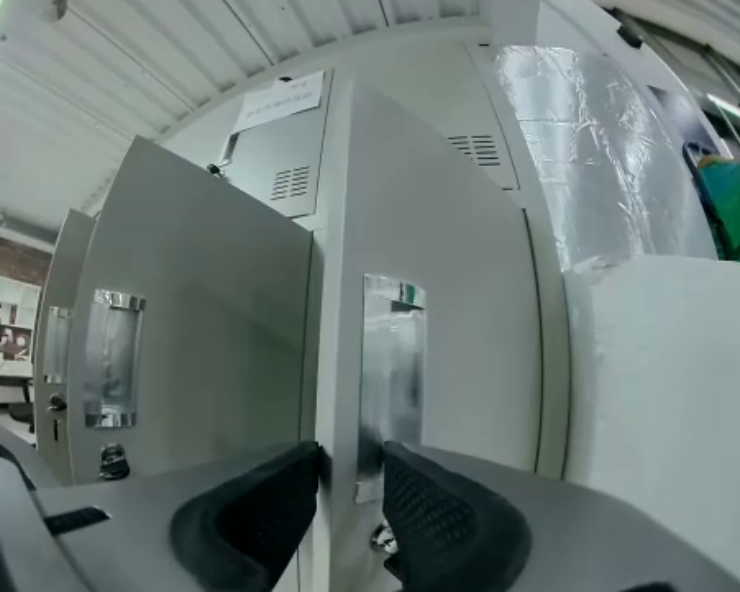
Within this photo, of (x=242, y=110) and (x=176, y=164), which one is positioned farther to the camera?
(x=242, y=110)

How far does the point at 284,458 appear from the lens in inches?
3.08

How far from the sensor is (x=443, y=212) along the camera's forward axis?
145 mm

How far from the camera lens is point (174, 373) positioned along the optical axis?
173mm

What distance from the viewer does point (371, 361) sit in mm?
105

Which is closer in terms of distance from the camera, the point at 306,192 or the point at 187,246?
the point at 187,246

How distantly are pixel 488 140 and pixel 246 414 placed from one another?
0.478m

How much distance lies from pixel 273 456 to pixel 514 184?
377 mm

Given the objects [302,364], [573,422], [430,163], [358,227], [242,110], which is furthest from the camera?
[242,110]

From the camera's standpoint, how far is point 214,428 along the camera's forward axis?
19.5cm

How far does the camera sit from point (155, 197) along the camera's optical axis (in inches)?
6.72

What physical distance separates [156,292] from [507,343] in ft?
0.934

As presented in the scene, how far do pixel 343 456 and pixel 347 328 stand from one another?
55 mm

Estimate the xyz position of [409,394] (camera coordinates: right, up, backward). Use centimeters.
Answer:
(1.9, -4.6, -11.0)

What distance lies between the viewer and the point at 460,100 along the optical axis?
1.146 ft

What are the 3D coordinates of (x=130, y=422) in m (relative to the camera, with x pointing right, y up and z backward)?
(-0.189, -0.096, -0.130)

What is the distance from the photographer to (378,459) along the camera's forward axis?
0.320 feet

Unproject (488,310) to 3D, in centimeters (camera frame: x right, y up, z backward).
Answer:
(7.8, -0.9, -15.7)

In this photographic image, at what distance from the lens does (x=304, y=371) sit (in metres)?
0.311

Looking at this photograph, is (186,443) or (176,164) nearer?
(186,443)

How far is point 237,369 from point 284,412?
0.089 meters

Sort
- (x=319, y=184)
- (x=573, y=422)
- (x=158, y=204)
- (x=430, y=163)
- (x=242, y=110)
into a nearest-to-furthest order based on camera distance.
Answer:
(x=430, y=163) → (x=158, y=204) → (x=573, y=422) → (x=319, y=184) → (x=242, y=110)

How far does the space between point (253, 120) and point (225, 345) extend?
0.532m
